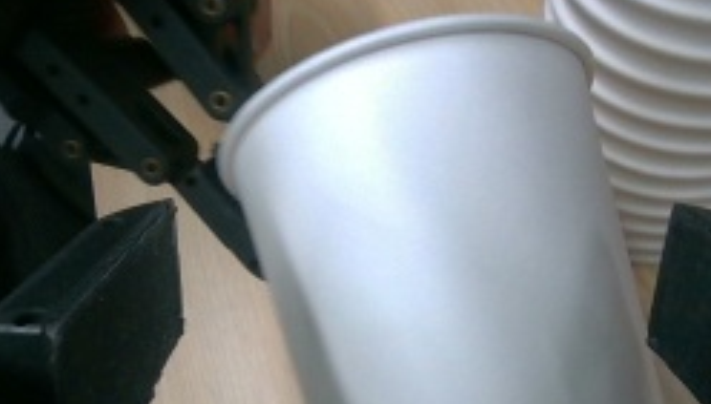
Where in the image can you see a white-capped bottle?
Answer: I can't see the white-capped bottle here.
Looking at this photo, what's the depth of the spot at pixel (219, 30)?
Answer: The spot at pixel (219, 30) sits about 146 mm away.
I want to know how far the cup at (448, 282) is from the camera.
Answer: It's 99 mm away.
depth from camera for the spot at pixel (397, 216)
Answer: It's about 101 mm away.
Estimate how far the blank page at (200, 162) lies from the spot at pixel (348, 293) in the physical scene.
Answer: This photo doesn't show any blank page.
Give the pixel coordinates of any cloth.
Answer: I can't find the cloth in this picture.
